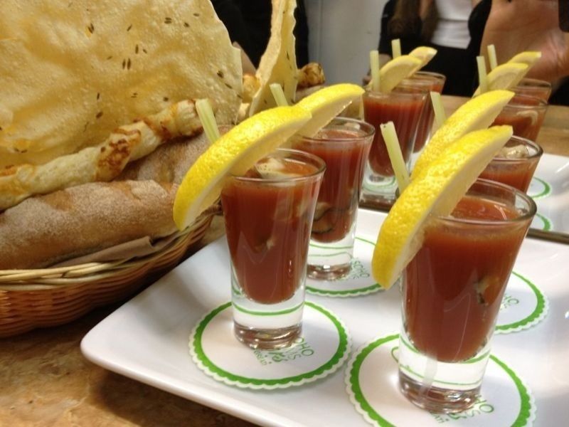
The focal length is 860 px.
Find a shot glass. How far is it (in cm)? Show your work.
Position in the image: (458, 294)
Opposite edges: (424, 408), (494, 183)
Size in the image = sqrt((494 - 424)^2 + (408 - 183)^2) = 236 px
Real size ≈ 10.9 cm
Depth = focal length * real size / size in the image = 860 * 10.9 / 236 = 39.7 cm
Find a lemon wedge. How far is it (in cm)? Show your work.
Position in the image: (432, 200)
Opposite edges: (373, 272), (495, 126)
Size in the image = sqrt((495 - 373)^2 + (272 - 126)^2) = 190 px
Real size ≈ 8.0 cm
Depth = focal length * real size / size in the image = 860 * 8.0 / 190 = 36.2 cm
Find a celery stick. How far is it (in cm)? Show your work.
Position in the image: (395, 154)
Opposite edges: (386, 123), (404, 189)
Size in the image = sqrt((404 - 386)^2 + (189 - 123)^2) = 68 px
Real size ≈ 3.1 cm
Depth = focal length * real size / size in the image = 860 * 3.1 / 68 = 39.2 cm
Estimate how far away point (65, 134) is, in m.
0.488
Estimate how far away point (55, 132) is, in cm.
48.3
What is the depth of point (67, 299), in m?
0.442
